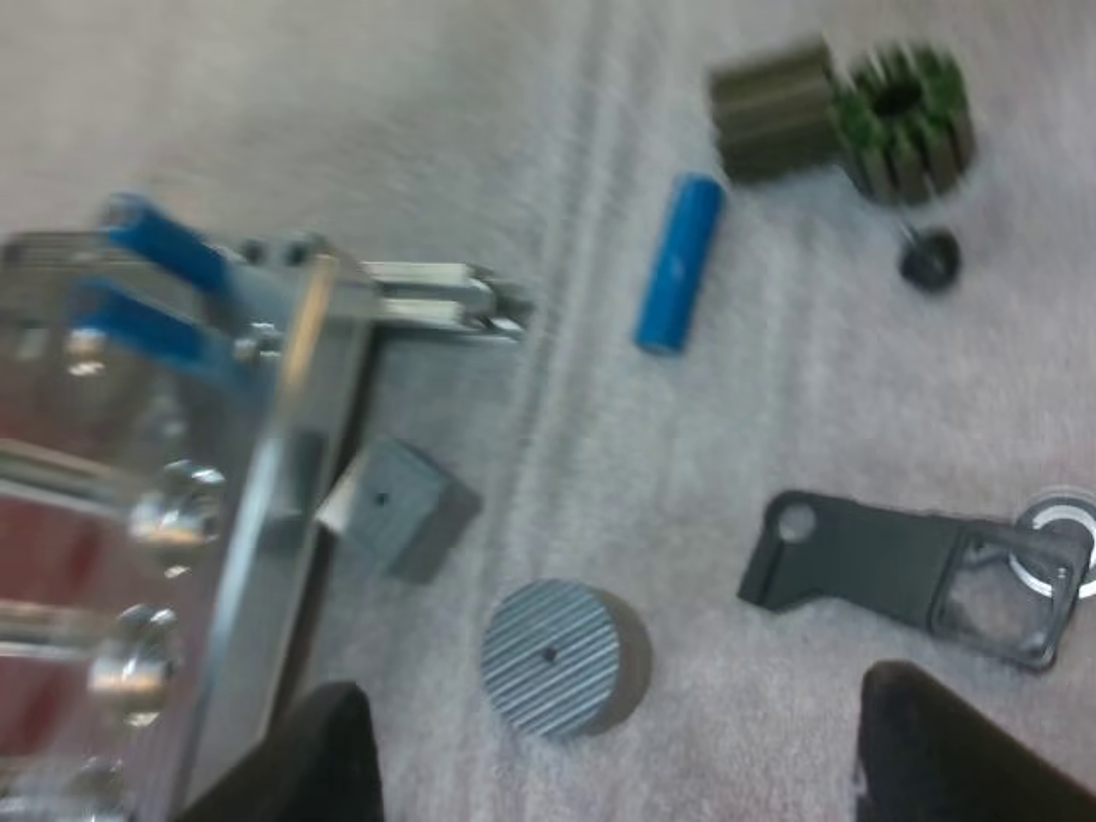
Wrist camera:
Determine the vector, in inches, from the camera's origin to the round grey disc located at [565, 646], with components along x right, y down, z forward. (0.0, 2.7, 13.1)
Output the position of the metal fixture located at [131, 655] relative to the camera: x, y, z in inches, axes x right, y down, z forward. (-6.1, 3.1, 14.6)
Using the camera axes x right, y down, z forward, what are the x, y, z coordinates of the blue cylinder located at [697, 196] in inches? (1.8, -3.3, 14.8)
